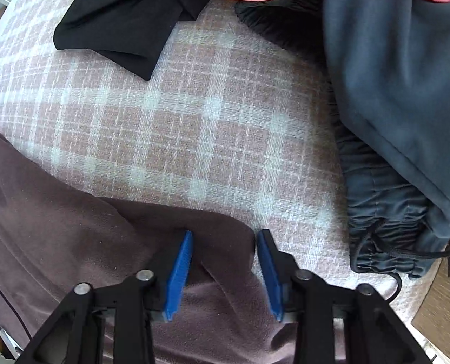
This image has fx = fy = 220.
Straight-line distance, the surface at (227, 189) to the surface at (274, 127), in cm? ~4.9 cm
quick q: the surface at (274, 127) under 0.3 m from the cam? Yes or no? Yes
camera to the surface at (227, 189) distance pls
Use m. ~0.137 m
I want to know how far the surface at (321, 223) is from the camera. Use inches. ~5.3 in
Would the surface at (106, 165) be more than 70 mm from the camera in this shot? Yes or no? Yes
